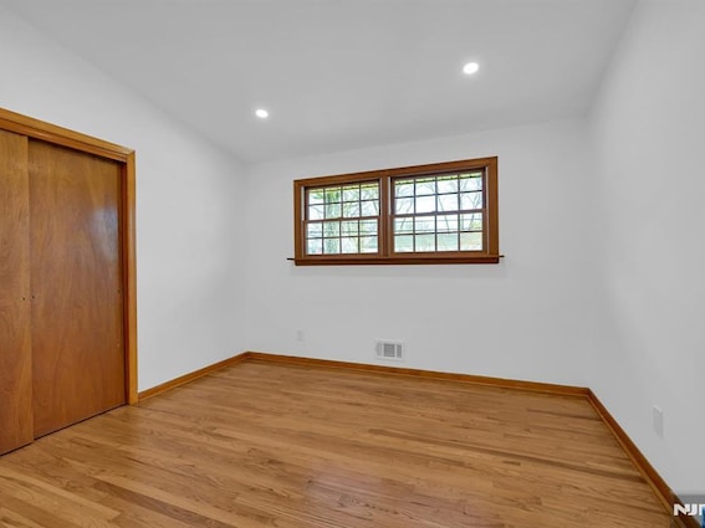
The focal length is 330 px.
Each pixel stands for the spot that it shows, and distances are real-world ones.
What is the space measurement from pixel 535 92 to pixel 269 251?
10.2 feet

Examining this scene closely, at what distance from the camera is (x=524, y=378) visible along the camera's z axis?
308 cm

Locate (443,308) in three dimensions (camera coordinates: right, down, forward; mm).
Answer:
(912, 450, 3341)

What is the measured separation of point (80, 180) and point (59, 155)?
0.66 ft

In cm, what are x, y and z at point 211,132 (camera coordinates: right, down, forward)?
(-149, -140, 351)

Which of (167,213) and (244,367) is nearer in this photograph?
(167,213)

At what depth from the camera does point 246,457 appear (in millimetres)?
1986

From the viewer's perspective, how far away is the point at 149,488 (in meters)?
1.71

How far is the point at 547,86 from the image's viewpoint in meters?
2.54

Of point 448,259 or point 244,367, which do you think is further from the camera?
point 244,367

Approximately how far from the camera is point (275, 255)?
160 inches

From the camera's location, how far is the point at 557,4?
1.89 metres

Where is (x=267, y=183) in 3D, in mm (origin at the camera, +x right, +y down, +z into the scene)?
(-1046, -1000, 4108)

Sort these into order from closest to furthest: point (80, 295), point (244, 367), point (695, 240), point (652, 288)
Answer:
point (695, 240) < point (652, 288) < point (80, 295) < point (244, 367)

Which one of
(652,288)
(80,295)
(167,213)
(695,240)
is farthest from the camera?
(167,213)

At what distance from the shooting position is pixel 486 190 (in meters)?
3.22

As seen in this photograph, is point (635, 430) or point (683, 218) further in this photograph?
point (635, 430)

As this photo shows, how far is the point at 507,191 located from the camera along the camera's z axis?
312cm

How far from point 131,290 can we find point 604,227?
3.77 m

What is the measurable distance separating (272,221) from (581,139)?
3243 millimetres

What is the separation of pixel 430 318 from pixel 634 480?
6.12ft

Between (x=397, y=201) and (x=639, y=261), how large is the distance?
7.09ft

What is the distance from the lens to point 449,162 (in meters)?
3.31
